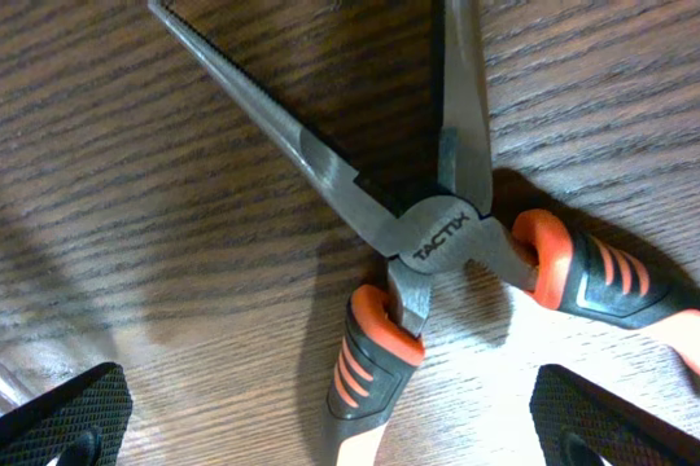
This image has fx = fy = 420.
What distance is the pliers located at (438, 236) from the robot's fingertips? approx. 44 mm
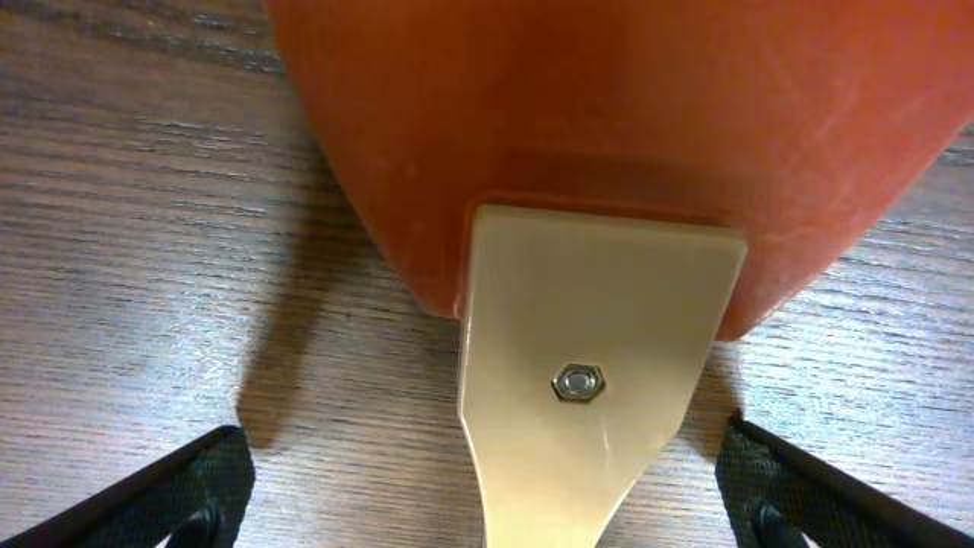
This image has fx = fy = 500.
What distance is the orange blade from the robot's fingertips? approx. 67 mm
